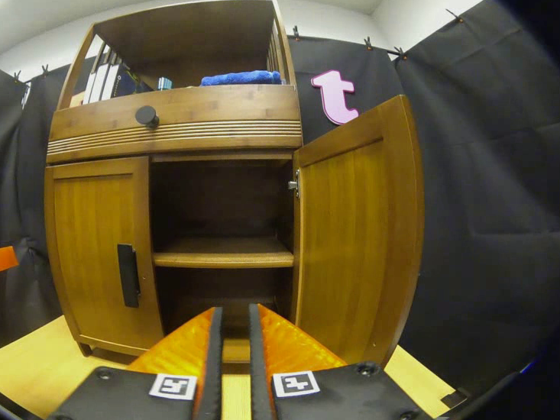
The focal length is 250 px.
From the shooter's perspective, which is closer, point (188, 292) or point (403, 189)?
point (403, 189)

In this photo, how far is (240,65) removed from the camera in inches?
31.87

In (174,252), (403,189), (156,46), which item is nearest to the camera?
(403,189)

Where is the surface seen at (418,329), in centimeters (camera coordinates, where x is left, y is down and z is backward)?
(-67.3, 61.0, -87.2)

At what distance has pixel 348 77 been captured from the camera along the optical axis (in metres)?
0.933

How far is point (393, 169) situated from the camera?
19.3 cm

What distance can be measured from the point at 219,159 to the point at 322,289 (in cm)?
31.3

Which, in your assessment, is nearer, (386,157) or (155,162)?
(386,157)

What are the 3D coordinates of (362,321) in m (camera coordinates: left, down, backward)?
(-0.094, 0.132, -0.228)

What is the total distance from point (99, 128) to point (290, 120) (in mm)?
396

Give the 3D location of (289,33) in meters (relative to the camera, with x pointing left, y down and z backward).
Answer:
(-0.104, -0.977, -0.920)

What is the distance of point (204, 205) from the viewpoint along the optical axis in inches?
31.17

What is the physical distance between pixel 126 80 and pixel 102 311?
2.294 feet

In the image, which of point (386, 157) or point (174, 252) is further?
point (174, 252)

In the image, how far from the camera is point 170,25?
1.738 ft

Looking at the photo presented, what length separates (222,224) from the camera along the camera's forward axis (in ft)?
2.635

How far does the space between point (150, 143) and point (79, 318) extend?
0.509 m

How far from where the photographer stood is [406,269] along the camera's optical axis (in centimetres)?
17.5

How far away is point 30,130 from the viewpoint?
65.6cm

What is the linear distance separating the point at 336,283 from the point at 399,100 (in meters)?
0.249

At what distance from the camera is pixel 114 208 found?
0.396m

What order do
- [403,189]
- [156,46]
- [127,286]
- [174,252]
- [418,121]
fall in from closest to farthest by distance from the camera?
1. [403,189]
2. [127,286]
3. [174,252]
4. [156,46]
5. [418,121]

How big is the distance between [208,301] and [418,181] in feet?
2.761
